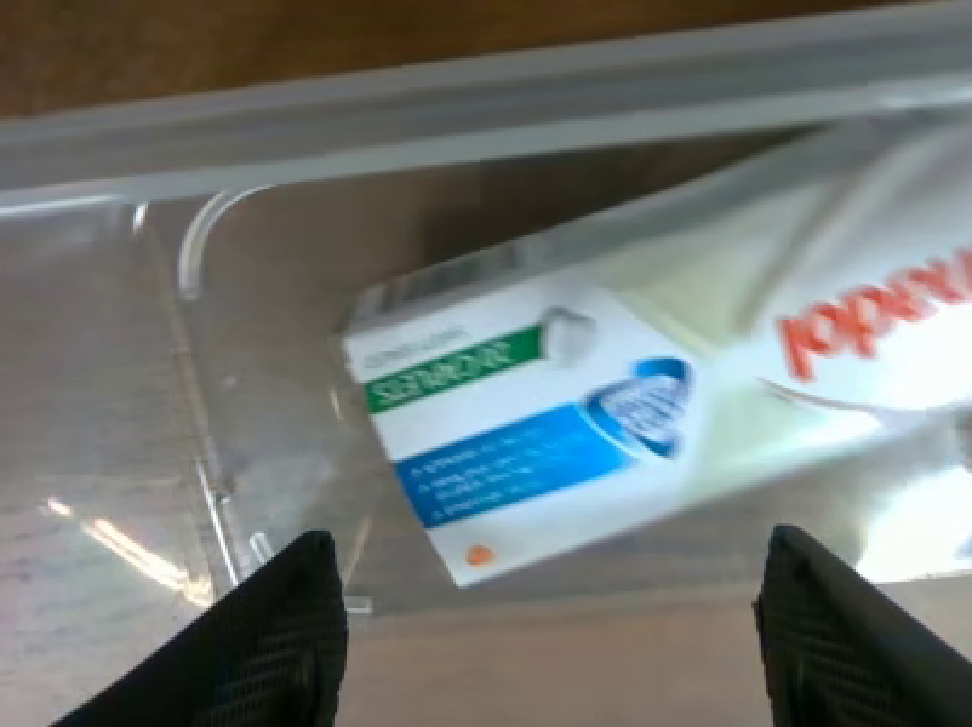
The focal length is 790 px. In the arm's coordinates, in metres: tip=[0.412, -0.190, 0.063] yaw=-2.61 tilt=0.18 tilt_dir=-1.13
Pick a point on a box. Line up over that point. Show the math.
Box: pixel (689, 342)
Going straight down, the gripper lands at: (551, 433)
Offset right in the picture ≈ 0.023 m
Offset up in the picture ≈ 0.015 m
Picture right, in the arm's axes = (cos(yaw), sin(yaw)) = (cos(-2.61), sin(-2.61)) = (-0.862, -0.507)
Picture up, in the arm's axes = (-sin(yaw), cos(yaw)) = (0.507, -0.862)
Move = offset right × picture right + offset up × picture up = 0.023 × (-0.862, -0.507) + 0.015 × (0.507, -0.862) = (-0.012, -0.025) m
Goal = tip + move = (0.412, -0.190) + (-0.012, -0.025) = (0.400, -0.215) m
Distance to move = √((-0.012)² + (-0.025)²) = 0.028 m
Lined up before the move (within 0.02 m)? 0.028 ≥ 0.02, so no
